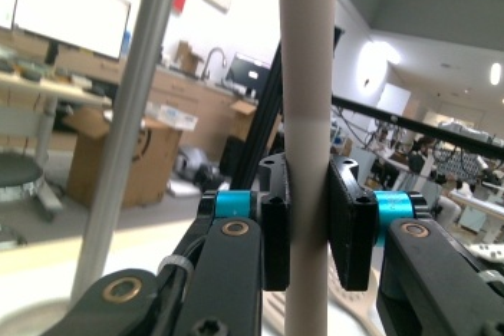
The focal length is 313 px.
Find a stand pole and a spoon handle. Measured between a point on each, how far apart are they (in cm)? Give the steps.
Stand pole: at (125, 132), depth ≈ 21.4 cm
Spoon handle: at (305, 159), depth ≈ 9.5 cm
Gap across the image ≈ 11.5 cm
Depth gap = 21.4 - 9.5 = 11.9 cm
Distance = sqrt(gap across the image^2 + depth gap^2) = sqrt(11.5^2 + 11.9^2) = 16.5 cm
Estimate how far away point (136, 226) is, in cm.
173.9
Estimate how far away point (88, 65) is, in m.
2.177
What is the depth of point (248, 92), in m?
3.675
